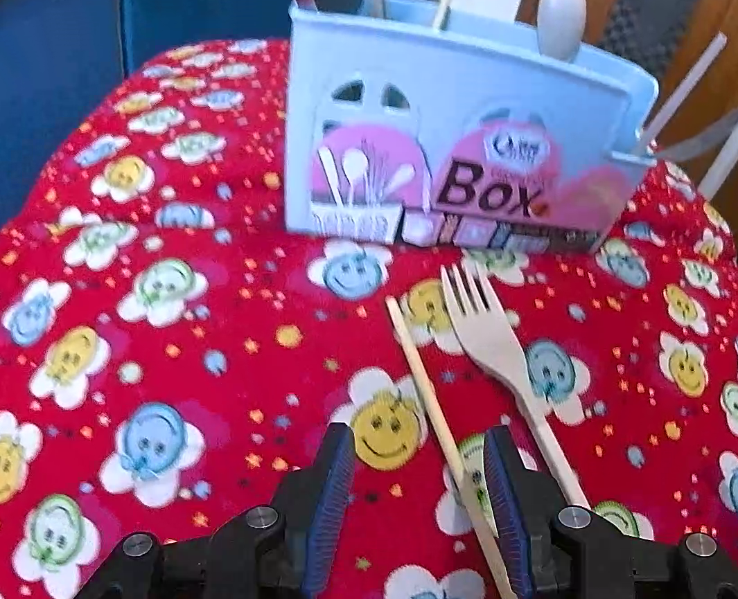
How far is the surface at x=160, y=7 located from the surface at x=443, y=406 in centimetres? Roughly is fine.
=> 73cm
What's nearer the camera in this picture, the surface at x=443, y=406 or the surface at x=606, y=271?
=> The surface at x=443, y=406
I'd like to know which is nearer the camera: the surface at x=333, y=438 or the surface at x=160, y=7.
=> The surface at x=333, y=438
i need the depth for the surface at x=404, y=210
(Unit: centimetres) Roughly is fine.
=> 20cm
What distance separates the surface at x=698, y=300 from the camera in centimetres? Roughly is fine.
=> 21cm
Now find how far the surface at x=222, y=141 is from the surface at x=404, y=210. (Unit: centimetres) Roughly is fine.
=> 14cm
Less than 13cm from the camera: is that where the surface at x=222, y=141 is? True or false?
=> False
